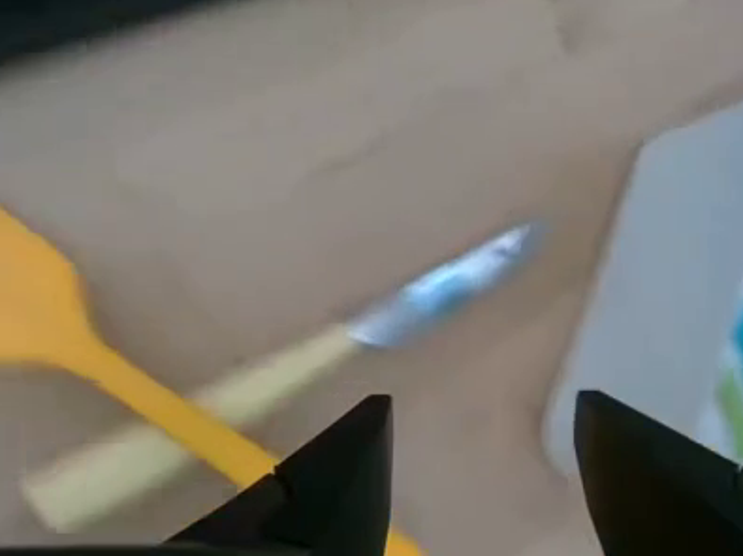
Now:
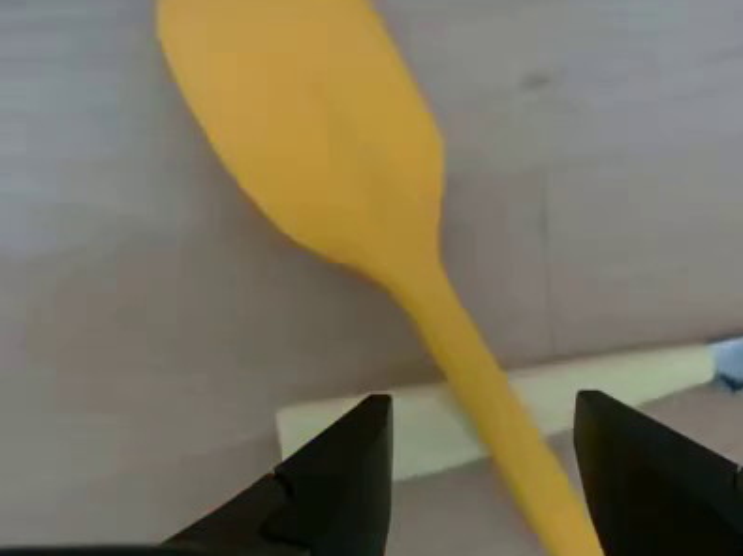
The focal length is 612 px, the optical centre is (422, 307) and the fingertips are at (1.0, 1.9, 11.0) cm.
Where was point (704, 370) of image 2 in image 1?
[349, 345]
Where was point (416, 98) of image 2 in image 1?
[35, 234]
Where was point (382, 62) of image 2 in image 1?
out of view
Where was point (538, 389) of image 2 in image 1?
[216, 393]
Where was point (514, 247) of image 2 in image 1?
[167, 303]
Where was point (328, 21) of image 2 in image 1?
out of view
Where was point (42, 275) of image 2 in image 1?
out of view
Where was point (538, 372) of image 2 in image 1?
[215, 382]
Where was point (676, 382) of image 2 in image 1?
[332, 355]
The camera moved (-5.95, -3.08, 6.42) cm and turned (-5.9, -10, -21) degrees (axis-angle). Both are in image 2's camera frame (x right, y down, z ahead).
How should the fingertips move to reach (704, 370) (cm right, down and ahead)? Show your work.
Match in image 1: (349, 345)
Lens distortion: small
Without the rotation = (349, 345) rotated by (5.9, 10, 21) degrees = (457, 274)
Disparity in x = 457 − 704 = -247 px
Pixels from centre = 457 − 422 = 35 px
Depth = (focal length × move right − pixels from centre × move ahead) / disparity = (612 × (-5.95) − 35 × 6.42) / (-247) = (-3641.4 − 224.7) / (-247) = -3866.1 / (-247) = 15.7 cm
Right of the camera = (x − centre x) × depth / focal length = (704 − 422) × 15.7 / 612 = 7.2 cm
Down from the camera = (y − centre y) × depth / focal length = (370 − 307) × 15.7 / 612 = 1.6 cm
Offset = (right, down, depth) − fingertips = (7.2, 1.6, 15.7) − (1.0, 1.9, 11.0) = (6.2, -0.3, 4.7) cm
Between the fingers? no
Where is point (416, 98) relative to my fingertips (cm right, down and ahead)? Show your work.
Match in image 1: (35, 234)
Lens distortion: small
Without the rotation = (35, 234) rotated by (5.9, 10, 21) degrees = (219, 70)
Disparity in x = 219 − 416 = -197 px
Pixels from centre = 219 − 422 = -203 px
Depth = (focal length × move right − pixels from centre × move ahead) / disparity = (612 × (-5.95) − (-203) × 6.42) / (-197) = (-3641.4 − (-1303.26)) / (-197) = -2338.14 / (-197) = 11.9 cm
Right of the camera = (x − centre x) × depth / focal length = (416 − 422) × 11.9 / 612 = -0.1 cm
Down from the camera = (y − centre y) × depth / focal length = (98 − 307) × 11.9 / 612 = -4.1 cm
Offset = (right, down, depth) − fingertips = (-0.1, -4.1, 11.9) − (1.0, 1.9, 11.0) = (-1.1, -6.0, 0.9) cm
Between the fingers? no
